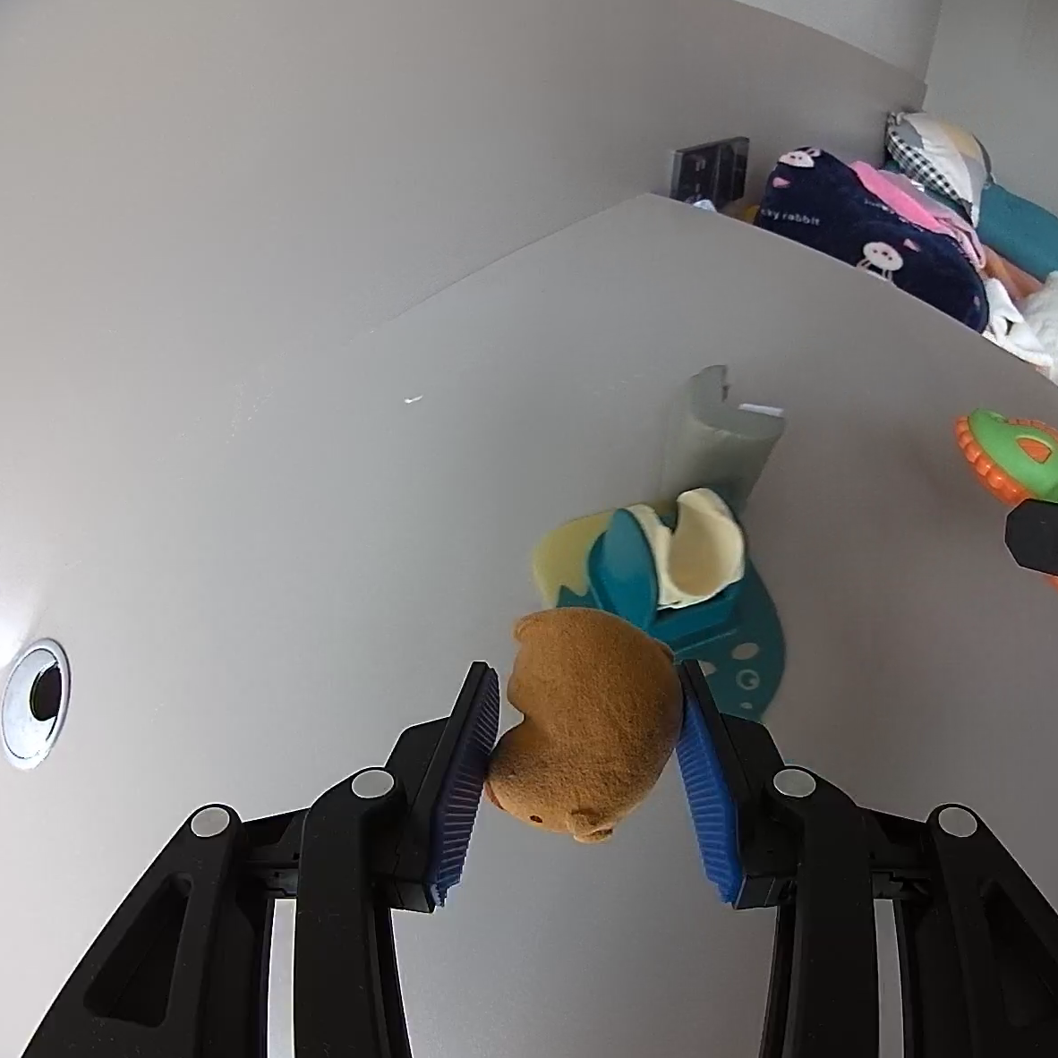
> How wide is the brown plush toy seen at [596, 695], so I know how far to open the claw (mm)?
Looks like 29 millimetres.
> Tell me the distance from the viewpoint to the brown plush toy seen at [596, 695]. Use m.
The camera is 0.096 metres from the brown plush toy seen at [596, 695].
